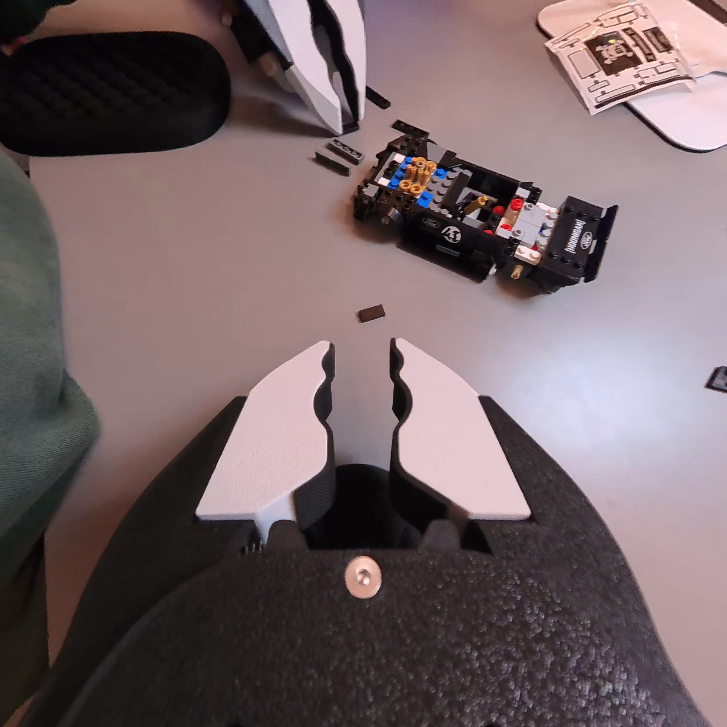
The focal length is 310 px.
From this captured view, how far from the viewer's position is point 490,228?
8.22 inches

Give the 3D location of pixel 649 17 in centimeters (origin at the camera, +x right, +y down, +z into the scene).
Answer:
(26.6, -32.1, 28.3)

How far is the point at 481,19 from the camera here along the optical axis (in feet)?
1.032

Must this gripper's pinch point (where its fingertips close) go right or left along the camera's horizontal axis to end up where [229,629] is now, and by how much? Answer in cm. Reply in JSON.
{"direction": "left", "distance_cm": 1.9}

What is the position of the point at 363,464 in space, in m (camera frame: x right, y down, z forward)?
(0.000, 0.056, 0.168)

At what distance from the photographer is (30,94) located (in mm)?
238

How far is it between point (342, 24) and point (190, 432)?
294mm

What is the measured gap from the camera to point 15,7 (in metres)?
0.240

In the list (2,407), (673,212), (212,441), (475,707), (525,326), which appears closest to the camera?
(475,707)

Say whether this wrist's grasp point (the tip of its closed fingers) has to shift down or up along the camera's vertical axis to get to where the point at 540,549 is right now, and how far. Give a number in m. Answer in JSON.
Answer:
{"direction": "down", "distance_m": 0.043}

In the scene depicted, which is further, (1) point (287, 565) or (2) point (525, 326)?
(2) point (525, 326)

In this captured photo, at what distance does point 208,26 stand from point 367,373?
392 millimetres

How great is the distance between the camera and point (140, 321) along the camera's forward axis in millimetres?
199

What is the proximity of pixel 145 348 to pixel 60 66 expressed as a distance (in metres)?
0.266

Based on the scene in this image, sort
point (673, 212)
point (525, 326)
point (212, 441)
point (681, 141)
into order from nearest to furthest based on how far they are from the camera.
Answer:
point (212, 441) → point (525, 326) → point (673, 212) → point (681, 141)

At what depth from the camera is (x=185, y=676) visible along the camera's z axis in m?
0.040

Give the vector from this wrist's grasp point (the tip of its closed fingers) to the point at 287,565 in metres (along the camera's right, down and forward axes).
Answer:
(-0.012, 0.042, -0.093)

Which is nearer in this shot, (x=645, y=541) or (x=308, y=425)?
(x=308, y=425)

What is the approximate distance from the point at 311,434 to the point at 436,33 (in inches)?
16.74

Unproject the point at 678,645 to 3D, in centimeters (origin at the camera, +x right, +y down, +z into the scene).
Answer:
(15.2, 13.6, 14.7)

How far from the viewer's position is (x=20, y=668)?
0.461ft

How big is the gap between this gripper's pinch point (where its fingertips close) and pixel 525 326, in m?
0.123

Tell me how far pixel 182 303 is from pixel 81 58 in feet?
0.814

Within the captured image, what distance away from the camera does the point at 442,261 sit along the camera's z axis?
21.8cm

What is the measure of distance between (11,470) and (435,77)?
41.5 cm

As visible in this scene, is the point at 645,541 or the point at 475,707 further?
the point at 645,541

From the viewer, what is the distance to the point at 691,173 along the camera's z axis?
24.9 centimetres
